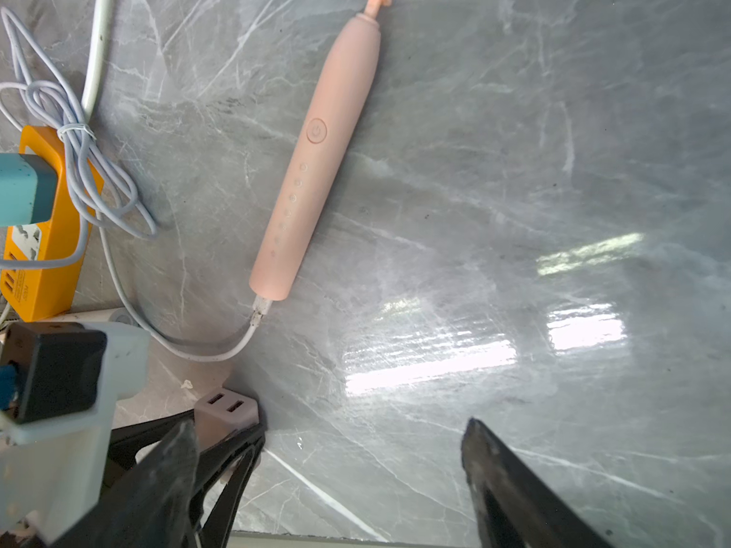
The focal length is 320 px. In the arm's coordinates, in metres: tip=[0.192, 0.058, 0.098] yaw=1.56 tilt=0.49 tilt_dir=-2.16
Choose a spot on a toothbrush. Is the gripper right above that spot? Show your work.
Toothbrush: at (344, 83)
Spot straight below the gripper: (399, 322)
Error right in the image ~ -0.026 m
Error up in the image ~ 0.111 m
Image right, in the arm's axes = (cos(yaw), sin(yaw)) = (cos(1.56), sin(1.56)) = (0.011, 1.000)
Image up, in the arm's axes = (-sin(yaw), cos(yaw)) = (-1.000, 0.011)
Move = error right * image right + error up * image up = -0.026 * (0.011, 1.000) + 0.111 * (-1.000, 0.011) = (-0.111, -0.025) m
Target = tip + move = (0.192, 0.058) + (-0.111, -0.025) = (0.081, 0.033) m
Distance to move = sqrt((-0.111)**2 + (-0.025)**2) = 0.114 m
Lined up (within 0.02 m)? 0.114 >= 0.02, so no
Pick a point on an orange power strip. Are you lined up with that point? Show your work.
Orange power strip: at (39, 292)
Spot straight below the gripper: (399, 322)
Error right in the image ~ -0.298 m
Error up in the image ~ -0.017 m (measured parallel to the ground, though from here the point appears above the landing spot)
Image right, in the arm's axes = (cos(yaw), sin(yaw)) = (cos(1.56), sin(1.56)) = (0.011, 1.000)
Image up, in the arm's axes = (-sin(yaw), cos(yaw)) = (-1.000, 0.011)
Move = error right * image right + error up * image up = -0.298 * (0.011, 1.000) + (-0.017) * (-1.000, 0.011) = (0.014, -0.298) m
Target = tip + move = (0.192, 0.058) + (0.014, -0.298) = (0.206, -0.240) m
Distance to move = sqrt(0.014**2 + (-0.298)**2) = 0.298 m
Lined up (within 0.02 m)? 0.298 >= 0.02, so no
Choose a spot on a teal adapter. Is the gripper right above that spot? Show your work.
Teal adapter: at (1, 186)
Spot straight below the gripper: (399, 322)
Error right in the image ~ -0.240 m
Error up in the image ~ 0.065 m
Image right, in the arm's axes = (cos(yaw), sin(yaw)) = (cos(1.56), sin(1.56)) = (0.011, 1.000)
Image up, in the arm's axes = (-sin(yaw), cos(yaw)) = (-1.000, 0.011)
Move = error right * image right + error up * image up = -0.240 * (0.011, 1.000) + 0.065 * (-1.000, 0.011) = (-0.068, -0.239) m
Target = tip + move = (0.192, 0.058) + (-0.068, -0.239) = (0.124, -0.181) m
Distance to move = sqrt((-0.068)**2 + (-0.239)**2) = 0.248 m
Lined up (within 0.02 m)? 0.248 >= 0.02, so no
